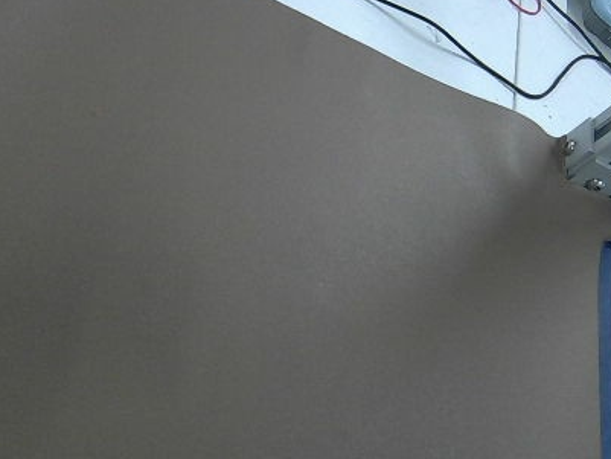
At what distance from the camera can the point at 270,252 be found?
311mm

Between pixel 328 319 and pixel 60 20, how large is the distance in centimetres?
18.0

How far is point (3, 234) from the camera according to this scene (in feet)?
0.880

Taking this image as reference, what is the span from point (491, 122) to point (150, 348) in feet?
0.785

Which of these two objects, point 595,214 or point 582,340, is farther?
point 595,214

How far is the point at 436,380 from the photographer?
31.6 cm

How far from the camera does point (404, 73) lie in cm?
39.7

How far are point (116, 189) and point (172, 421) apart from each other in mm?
97

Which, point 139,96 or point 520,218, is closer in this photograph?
point 139,96

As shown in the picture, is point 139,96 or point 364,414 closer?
point 364,414

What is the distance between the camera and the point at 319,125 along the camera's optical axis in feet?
1.162

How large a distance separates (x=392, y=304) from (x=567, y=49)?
44.6cm

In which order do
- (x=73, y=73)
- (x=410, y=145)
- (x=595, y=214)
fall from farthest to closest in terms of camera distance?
(x=595, y=214) > (x=410, y=145) > (x=73, y=73)

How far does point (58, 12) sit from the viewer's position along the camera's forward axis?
1.052 feet

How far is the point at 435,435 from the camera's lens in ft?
0.995

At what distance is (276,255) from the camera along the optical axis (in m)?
0.312

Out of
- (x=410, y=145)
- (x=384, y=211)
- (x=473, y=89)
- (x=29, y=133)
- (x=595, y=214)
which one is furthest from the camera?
(x=473, y=89)

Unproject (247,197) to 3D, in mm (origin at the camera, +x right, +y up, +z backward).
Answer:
(-26, 14, -319)

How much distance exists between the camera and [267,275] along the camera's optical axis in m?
0.305

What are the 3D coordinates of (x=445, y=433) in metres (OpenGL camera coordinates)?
(0.060, -0.088, -0.306)

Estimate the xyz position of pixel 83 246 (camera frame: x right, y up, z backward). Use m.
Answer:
(-0.087, -0.006, -0.278)

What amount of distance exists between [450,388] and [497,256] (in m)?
0.081

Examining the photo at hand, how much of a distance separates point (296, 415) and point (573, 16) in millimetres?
566
